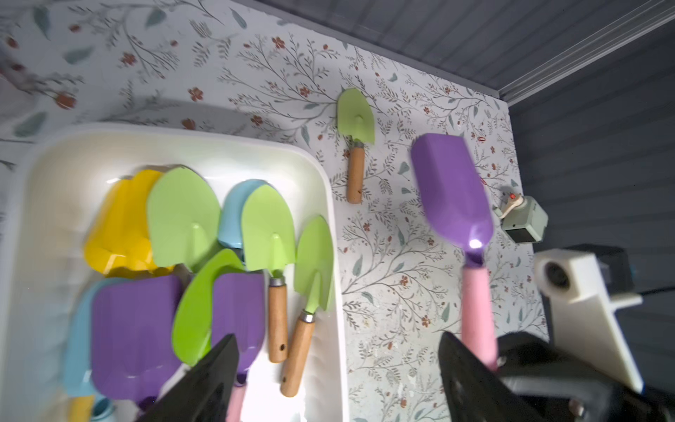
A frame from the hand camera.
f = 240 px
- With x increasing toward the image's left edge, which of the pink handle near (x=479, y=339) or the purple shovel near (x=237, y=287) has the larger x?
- The purple shovel
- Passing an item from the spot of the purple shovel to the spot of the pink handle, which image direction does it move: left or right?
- Right
